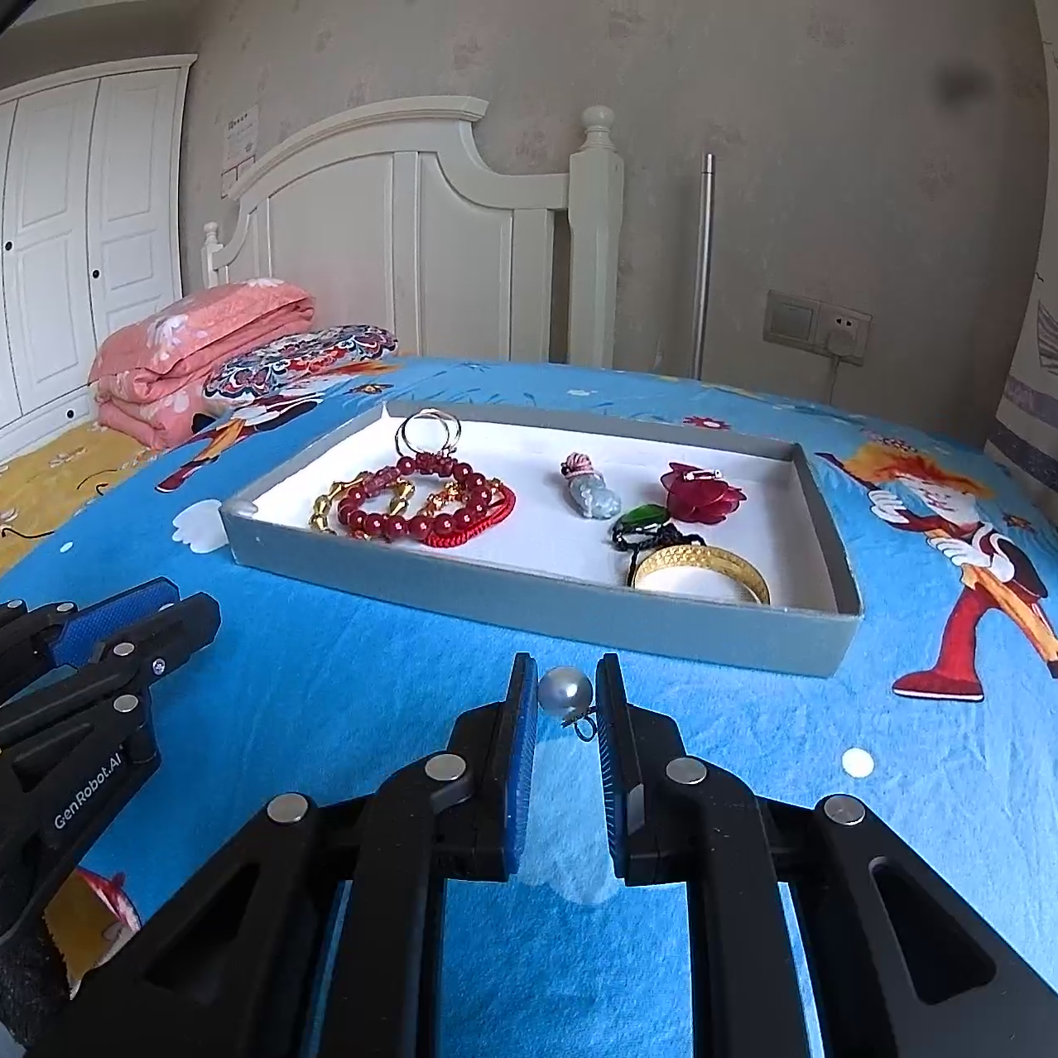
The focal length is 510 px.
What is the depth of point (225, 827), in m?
0.12
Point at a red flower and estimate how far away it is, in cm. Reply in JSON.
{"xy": [699, 495], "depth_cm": 25.4}
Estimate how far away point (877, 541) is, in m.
0.26
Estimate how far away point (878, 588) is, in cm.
22.6
